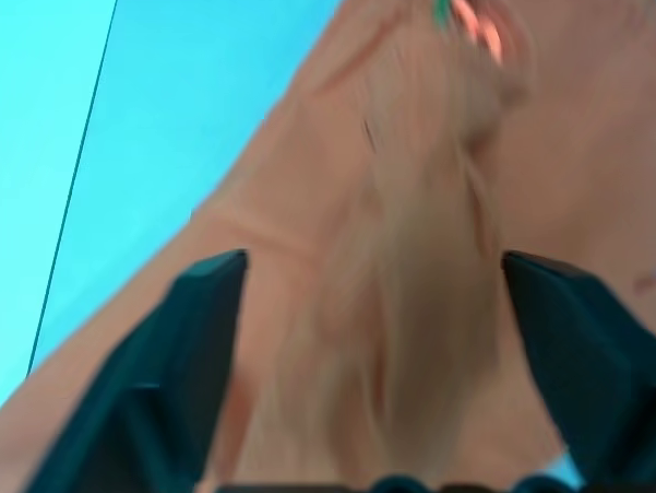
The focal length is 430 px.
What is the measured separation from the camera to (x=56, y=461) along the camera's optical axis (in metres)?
0.057

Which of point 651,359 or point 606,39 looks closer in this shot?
point 651,359

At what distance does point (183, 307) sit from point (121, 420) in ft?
0.065

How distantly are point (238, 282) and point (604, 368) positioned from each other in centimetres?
7.4

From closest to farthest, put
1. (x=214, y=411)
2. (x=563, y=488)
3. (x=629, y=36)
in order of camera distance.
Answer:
1. (x=563, y=488)
2. (x=214, y=411)
3. (x=629, y=36)

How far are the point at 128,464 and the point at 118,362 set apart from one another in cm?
1.5

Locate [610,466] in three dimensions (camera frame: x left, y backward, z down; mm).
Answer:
(-48, -72, 37)

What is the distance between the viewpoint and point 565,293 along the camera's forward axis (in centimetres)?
7.8

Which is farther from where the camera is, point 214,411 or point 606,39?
point 606,39

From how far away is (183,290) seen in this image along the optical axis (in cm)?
8.0

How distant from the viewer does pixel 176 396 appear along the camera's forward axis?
64 mm

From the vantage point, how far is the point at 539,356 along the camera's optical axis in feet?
0.292

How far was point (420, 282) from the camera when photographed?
16.5 cm

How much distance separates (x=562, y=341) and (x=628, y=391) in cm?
1.6

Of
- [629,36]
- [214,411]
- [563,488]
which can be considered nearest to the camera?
[563,488]

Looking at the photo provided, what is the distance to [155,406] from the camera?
0.210 feet

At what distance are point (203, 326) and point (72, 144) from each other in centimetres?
25.5

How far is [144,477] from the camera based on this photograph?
0.219ft

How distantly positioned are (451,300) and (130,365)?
12.5 centimetres

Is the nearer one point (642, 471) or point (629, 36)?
point (642, 471)

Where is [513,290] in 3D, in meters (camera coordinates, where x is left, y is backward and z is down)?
(-0.044, -0.102, 0.010)

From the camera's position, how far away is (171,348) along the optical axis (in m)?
0.067

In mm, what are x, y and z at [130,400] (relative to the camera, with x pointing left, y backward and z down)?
(29, -63, 22)
